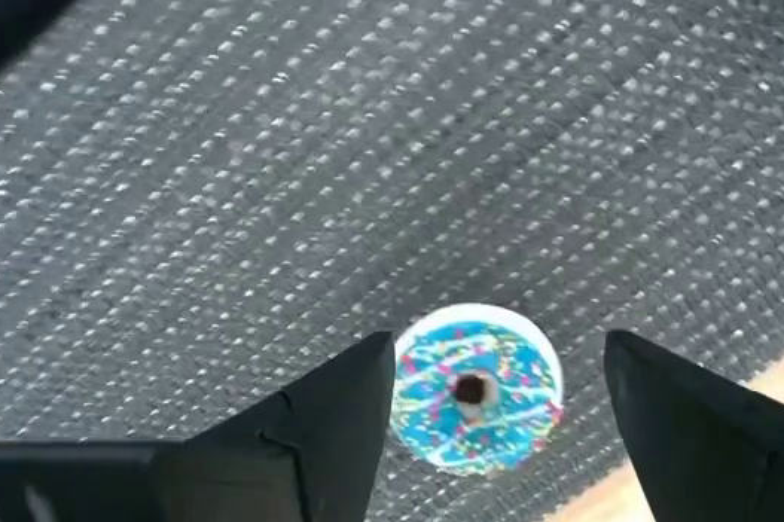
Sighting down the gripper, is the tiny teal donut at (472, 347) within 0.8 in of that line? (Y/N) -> Y
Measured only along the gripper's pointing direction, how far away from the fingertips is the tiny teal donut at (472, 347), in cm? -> 1.2 cm
